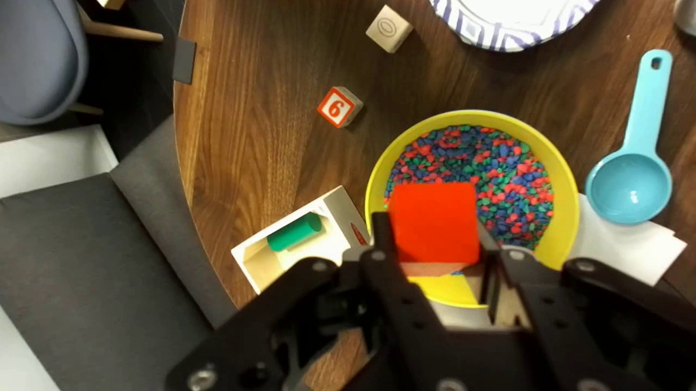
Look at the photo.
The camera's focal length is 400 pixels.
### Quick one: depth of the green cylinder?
44.8 cm

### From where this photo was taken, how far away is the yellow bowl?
38.2 cm

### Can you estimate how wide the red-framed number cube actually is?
3.5 cm

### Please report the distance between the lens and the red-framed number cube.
39.8 cm

